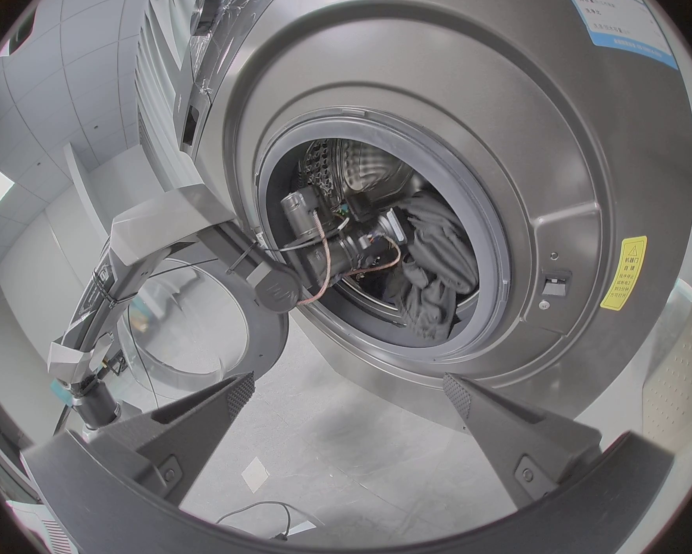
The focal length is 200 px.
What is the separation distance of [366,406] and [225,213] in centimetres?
59.5

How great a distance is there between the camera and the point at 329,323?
15.97 inches

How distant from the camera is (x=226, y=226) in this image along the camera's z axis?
0.208 metres

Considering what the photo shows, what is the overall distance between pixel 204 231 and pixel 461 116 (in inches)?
9.76

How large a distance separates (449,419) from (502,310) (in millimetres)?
373

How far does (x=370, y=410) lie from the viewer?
522 mm

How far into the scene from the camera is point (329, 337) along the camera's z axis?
444mm

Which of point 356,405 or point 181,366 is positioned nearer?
point 181,366

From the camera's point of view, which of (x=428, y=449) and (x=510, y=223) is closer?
(x=510, y=223)

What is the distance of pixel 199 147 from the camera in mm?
256

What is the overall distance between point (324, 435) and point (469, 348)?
535 millimetres

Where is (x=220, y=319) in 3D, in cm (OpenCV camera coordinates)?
(-24.5, 8.4, 35.6)

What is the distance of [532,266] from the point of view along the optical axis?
0.108m

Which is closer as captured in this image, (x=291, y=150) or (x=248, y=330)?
(x=291, y=150)

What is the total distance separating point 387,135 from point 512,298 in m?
0.149

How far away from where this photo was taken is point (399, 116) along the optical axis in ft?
0.337

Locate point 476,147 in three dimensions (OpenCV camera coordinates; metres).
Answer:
(0.074, -0.073, 0.090)

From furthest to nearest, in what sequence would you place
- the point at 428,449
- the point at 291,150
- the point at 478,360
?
the point at 428,449, the point at 478,360, the point at 291,150

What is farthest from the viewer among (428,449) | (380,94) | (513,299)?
(428,449)

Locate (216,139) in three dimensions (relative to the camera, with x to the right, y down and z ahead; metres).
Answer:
(-0.178, -0.188, 0.215)

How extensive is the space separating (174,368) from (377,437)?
539mm

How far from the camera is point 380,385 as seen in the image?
0.467 meters

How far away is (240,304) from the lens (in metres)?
0.356
